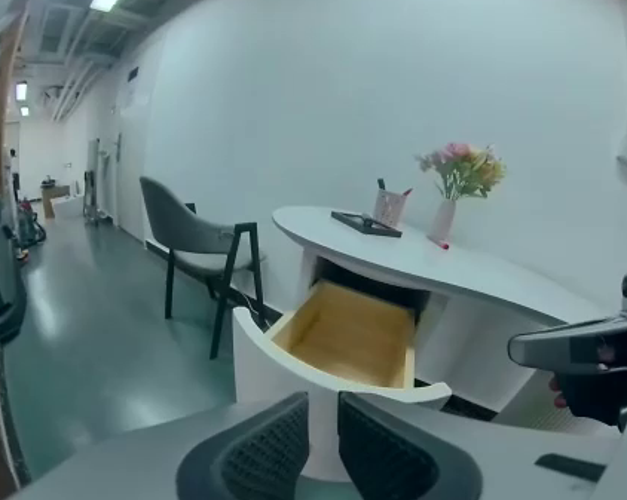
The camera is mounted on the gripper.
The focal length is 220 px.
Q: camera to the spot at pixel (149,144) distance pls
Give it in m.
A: Somewhere near 1.852 m.
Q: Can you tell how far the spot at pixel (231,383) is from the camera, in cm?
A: Its depth is about 89.0 cm.
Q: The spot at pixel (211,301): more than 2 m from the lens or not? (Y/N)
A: N
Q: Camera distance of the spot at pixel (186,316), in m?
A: Roughly 1.277 m from the viewpoint.
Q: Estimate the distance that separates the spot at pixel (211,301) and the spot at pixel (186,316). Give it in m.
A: The distance is about 0.228 m.
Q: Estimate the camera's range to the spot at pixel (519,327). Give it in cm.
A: Around 67.1 cm.
